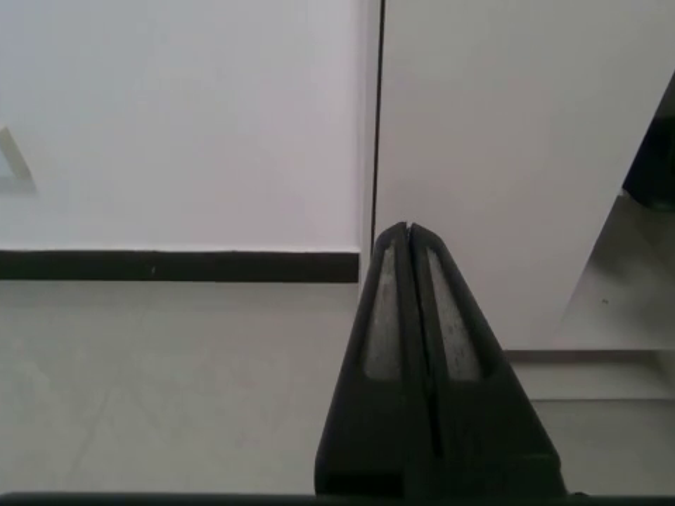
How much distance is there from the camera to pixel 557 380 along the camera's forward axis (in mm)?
783

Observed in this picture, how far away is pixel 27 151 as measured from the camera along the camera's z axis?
85.1 cm

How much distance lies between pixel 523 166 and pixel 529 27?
14.1 centimetres

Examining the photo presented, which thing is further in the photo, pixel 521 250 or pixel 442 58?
pixel 521 250

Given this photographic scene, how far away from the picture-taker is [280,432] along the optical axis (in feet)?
2.519

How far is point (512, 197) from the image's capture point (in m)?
0.505

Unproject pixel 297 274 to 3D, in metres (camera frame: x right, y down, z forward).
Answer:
(-0.084, 0.046, 0.985)

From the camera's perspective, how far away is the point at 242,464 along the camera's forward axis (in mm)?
732

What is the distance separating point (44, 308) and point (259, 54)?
686 mm

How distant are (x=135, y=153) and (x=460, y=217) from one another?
61.0cm

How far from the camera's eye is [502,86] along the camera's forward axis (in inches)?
16.68

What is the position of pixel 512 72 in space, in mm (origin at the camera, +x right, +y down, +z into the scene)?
(163, -168, 415)

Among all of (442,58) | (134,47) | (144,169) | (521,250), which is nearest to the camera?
(442,58)

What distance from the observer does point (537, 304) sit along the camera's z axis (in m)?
0.621

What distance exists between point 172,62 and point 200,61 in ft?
0.147

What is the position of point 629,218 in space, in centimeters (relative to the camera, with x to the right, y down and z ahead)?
(59.0, -7.0, 88.3)

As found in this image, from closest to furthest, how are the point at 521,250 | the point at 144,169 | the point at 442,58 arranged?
1. the point at 442,58
2. the point at 521,250
3. the point at 144,169

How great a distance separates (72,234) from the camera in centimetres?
96.2

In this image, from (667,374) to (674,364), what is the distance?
26 millimetres

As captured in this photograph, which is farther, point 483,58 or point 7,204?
point 7,204

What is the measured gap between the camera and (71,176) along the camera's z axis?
2.877 ft

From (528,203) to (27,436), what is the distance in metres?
0.856

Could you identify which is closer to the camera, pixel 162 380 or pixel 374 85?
pixel 374 85
